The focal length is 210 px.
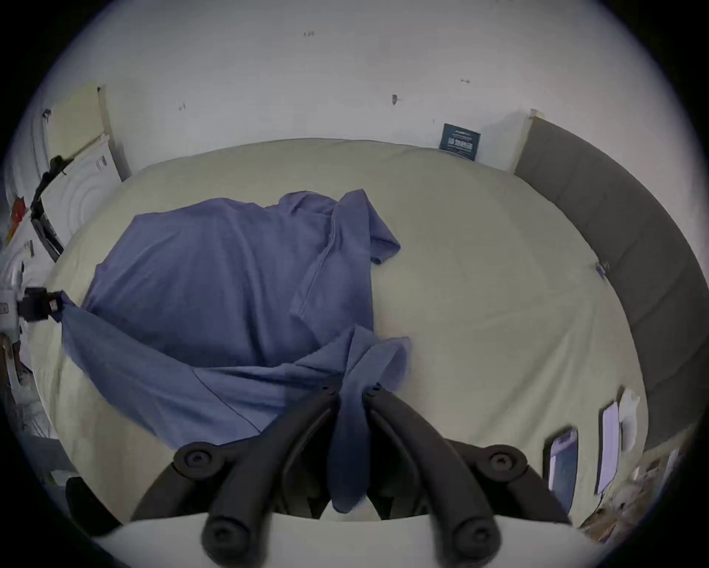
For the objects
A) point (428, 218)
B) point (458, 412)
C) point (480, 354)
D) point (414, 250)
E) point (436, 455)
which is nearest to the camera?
point (436, 455)

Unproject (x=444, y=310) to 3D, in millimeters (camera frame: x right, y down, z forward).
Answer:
(104, 30, 228)

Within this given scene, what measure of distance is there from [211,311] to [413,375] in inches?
8.41

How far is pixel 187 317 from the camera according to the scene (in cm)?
17.7

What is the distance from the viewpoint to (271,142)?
678 mm

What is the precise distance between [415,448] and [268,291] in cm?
19.3

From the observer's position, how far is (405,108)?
0.614 meters

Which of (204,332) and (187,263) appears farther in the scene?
(187,263)

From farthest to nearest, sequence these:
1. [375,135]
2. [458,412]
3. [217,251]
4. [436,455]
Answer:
[375,135] > [217,251] > [458,412] > [436,455]

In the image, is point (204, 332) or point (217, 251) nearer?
point (204, 332)

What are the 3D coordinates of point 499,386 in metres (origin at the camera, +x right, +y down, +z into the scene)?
(0.154, 0.109, 0.173)

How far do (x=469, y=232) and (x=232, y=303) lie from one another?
0.367 metres

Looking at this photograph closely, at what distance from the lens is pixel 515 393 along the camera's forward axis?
16.5 cm

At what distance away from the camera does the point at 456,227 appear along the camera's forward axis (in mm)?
329

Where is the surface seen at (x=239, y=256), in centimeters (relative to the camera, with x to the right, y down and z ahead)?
(-13.5, -3.2, 22.1)

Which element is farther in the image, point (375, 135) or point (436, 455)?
point (375, 135)

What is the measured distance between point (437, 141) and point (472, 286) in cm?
77.8

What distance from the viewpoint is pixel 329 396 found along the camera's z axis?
0.282 ft

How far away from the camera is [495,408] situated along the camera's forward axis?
15.9 cm

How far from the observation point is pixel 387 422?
0.222ft

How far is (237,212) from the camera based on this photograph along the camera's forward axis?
0.866 ft

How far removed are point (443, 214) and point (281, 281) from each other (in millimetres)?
306

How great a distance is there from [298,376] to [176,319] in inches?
6.17
